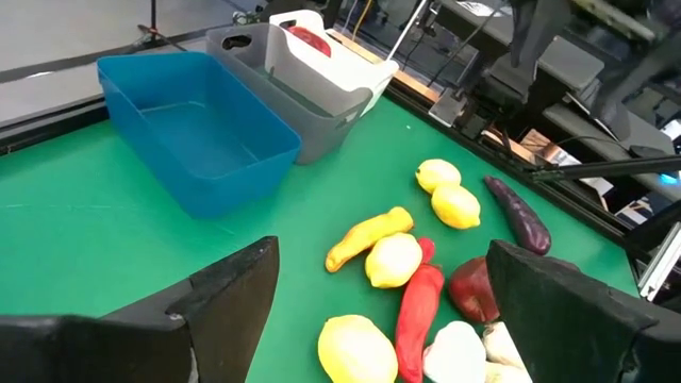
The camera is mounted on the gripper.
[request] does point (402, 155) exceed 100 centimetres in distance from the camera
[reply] no
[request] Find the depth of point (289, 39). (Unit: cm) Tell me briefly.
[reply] Close to 50.2 centimetres.
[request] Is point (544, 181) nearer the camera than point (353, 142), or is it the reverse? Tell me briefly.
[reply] Going with point (353, 142).
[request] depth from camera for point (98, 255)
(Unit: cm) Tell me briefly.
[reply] I'd estimate 27.2 centimetres.
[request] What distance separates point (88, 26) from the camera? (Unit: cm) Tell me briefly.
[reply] Depth: 176.2 centimetres.
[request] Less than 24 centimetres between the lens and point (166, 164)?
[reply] no
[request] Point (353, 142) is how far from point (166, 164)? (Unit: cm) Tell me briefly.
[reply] 28.3 centimetres or so.
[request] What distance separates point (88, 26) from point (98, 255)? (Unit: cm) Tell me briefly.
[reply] Roughly 208.0 centimetres in a straight line.
